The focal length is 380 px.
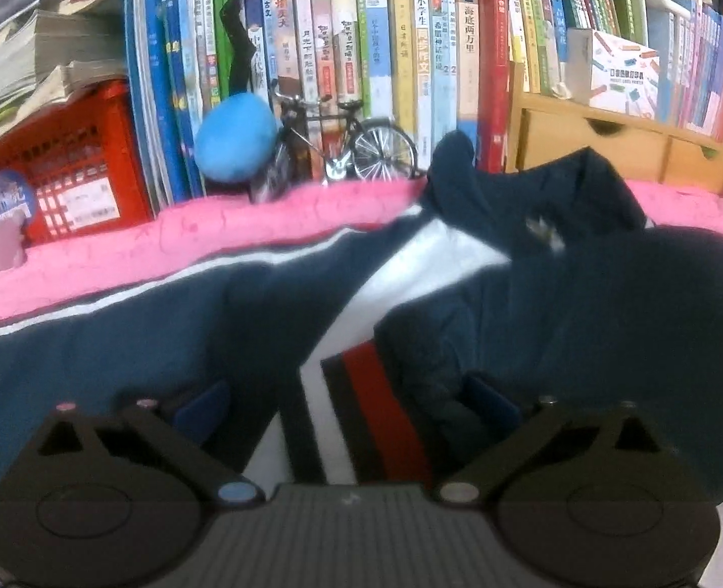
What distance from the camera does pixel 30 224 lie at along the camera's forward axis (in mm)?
276

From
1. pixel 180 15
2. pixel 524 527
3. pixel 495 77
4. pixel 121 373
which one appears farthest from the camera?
pixel 495 77

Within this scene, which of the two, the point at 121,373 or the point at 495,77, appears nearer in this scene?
the point at 121,373

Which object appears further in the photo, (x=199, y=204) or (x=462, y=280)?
(x=199, y=204)

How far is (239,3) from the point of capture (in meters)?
0.241

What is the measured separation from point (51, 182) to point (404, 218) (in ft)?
1.094

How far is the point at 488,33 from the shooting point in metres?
0.284

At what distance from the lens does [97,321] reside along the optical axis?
176mm

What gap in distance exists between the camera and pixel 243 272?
201 millimetres

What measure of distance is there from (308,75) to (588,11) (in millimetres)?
365

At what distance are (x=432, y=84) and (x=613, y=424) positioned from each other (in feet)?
1.163

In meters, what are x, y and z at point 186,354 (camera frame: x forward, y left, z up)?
(0.155, 0.078, -0.027)

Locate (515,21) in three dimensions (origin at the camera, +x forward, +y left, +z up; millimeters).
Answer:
(315, -177, 305)

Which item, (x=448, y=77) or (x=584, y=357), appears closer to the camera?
(x=584, y=357)

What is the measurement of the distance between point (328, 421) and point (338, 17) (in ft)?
1.095

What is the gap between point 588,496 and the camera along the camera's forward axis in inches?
2.03

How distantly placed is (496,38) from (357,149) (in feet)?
0.580

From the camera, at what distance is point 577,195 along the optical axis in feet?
0.857

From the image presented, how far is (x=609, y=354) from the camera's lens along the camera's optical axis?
0.482ft

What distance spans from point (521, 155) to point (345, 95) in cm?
18.8

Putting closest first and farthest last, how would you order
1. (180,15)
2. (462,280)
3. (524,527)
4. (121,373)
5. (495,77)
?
1. (524,527)
2. (121,373)
3. (462,280)
4. (180,15)
5. (495,77)

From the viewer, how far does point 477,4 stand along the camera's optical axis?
0.910ft

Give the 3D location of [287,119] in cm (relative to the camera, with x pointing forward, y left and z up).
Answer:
(31.3, 6.7, 16.0)
